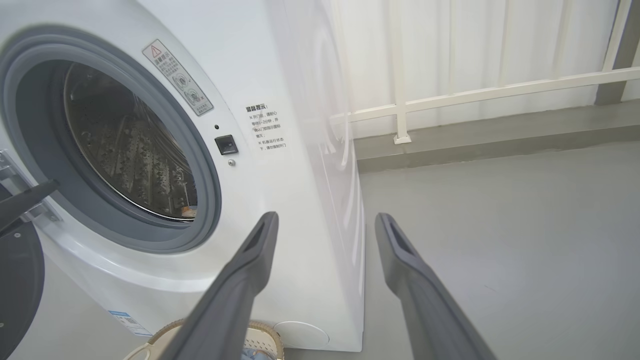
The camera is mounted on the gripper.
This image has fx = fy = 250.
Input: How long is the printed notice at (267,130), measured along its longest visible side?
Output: ~49mm
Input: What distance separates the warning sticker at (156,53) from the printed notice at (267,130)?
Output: ~137mm
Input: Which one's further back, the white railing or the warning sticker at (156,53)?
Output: The white railing
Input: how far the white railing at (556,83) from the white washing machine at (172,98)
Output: ~1315mm
